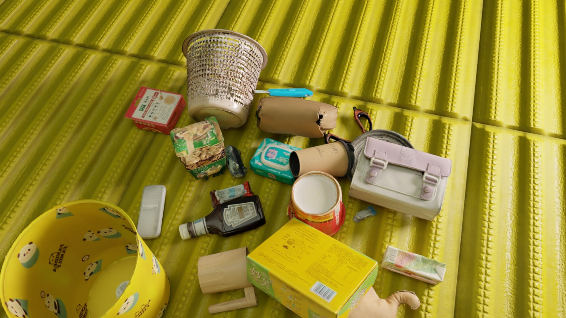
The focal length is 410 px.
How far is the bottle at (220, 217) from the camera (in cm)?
93.8
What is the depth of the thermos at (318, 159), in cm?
95.4
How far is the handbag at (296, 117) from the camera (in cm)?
101.8
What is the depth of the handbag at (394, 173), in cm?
91.5
